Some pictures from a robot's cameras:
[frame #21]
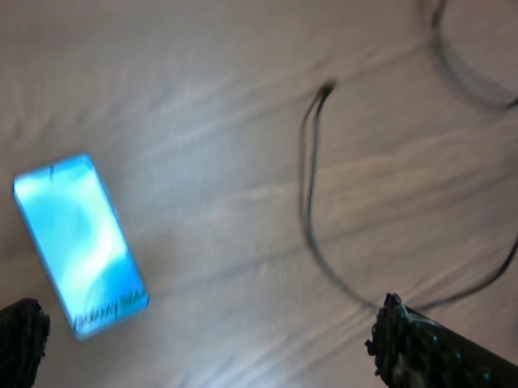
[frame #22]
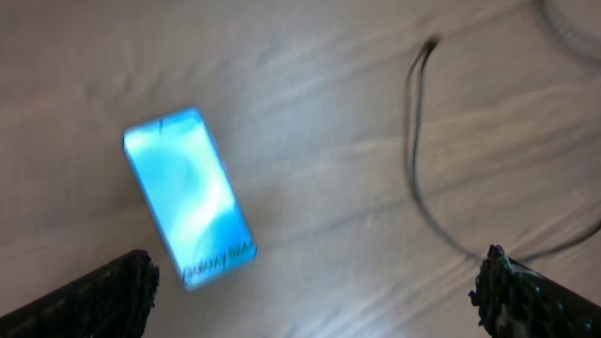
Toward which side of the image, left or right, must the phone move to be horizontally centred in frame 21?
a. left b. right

b

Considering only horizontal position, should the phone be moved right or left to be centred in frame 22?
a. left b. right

b

